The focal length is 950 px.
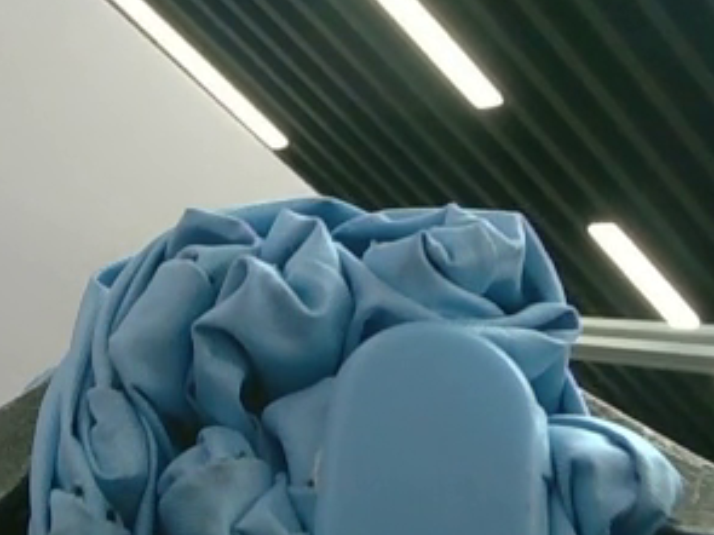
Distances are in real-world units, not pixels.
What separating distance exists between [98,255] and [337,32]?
1878 millimetres

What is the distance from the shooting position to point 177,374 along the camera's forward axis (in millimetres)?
93

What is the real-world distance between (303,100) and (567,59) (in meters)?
0.997

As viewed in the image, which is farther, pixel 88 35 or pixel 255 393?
pixel 88 35

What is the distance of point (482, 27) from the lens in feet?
7.407

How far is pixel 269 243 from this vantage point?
0.098 meters

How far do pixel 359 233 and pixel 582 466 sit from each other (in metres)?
0.033

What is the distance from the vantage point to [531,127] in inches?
98.08

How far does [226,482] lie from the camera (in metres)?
0.083

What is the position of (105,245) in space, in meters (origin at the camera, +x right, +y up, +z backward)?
(-0.215, 0.019, -0.807)

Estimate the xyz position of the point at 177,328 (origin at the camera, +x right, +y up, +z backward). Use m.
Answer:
(-0.018, -0.006, -0.094)

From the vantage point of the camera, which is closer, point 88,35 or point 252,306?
point 252,306

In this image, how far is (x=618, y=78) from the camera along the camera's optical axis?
2197mm

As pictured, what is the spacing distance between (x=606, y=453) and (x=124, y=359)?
0.046 meters

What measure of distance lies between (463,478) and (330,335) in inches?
0.75

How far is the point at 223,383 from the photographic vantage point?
0.088 m

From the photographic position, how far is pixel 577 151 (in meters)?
2.475

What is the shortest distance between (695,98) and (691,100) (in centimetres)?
1.1

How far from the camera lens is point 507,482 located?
8.0 centimetres

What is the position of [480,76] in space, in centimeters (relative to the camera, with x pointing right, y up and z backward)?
(31.4, 49.0, -241.5)

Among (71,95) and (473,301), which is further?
(71,95)
